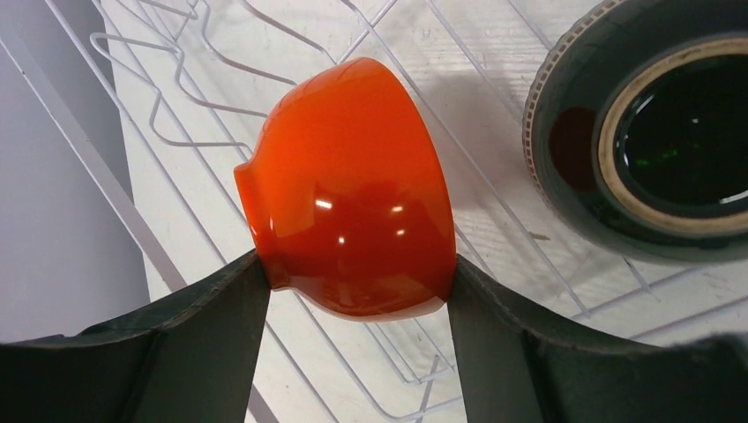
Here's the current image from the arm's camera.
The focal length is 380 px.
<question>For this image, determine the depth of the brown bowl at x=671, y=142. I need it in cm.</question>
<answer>about 10.8 cm</answer>
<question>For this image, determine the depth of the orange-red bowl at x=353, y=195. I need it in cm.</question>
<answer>about 11.4 cm</answer>
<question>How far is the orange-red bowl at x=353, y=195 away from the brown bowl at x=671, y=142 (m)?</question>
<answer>about 0.093 m</answer>
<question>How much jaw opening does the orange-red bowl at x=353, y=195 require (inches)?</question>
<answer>about 2.5 in</answer>
